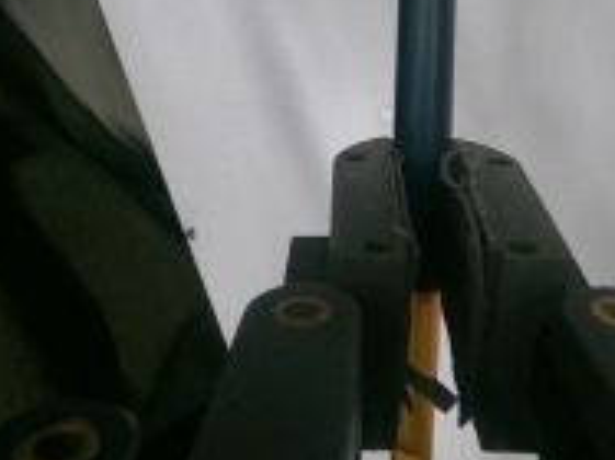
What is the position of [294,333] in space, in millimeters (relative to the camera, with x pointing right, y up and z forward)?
(-1, -10, 72)

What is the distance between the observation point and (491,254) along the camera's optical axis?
3.10 inches

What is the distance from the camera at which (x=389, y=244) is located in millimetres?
82

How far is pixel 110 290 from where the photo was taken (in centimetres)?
26.2

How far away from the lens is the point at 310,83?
0.547 feet

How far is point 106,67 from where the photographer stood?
286 millimetres

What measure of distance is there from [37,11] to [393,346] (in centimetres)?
26.2

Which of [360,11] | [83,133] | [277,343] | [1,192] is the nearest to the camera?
[277,343]

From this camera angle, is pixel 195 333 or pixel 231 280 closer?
pixel 231 280

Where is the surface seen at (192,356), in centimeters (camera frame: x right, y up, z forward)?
(-4.1, -4.5, 26.6)

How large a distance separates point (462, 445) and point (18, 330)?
0.488 ft

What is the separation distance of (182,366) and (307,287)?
196 mm

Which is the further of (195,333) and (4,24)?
(4,24)

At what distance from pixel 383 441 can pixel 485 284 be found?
0.022 m

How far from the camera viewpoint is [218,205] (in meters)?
0.173

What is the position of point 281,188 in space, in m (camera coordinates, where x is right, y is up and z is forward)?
(-0.006, 0.010, 0.170)

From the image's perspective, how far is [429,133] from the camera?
115 mm

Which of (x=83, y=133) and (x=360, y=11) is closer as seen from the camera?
(x=360, y=11)

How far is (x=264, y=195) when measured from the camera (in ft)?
0.560

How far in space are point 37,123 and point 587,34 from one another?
0.673 feet

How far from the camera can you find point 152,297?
26.6cm

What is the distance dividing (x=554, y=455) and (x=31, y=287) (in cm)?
20.9

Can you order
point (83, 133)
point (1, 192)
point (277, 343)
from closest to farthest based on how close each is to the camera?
1. point (277, 343)
2. point (1, 192)
3. point (83, 133)
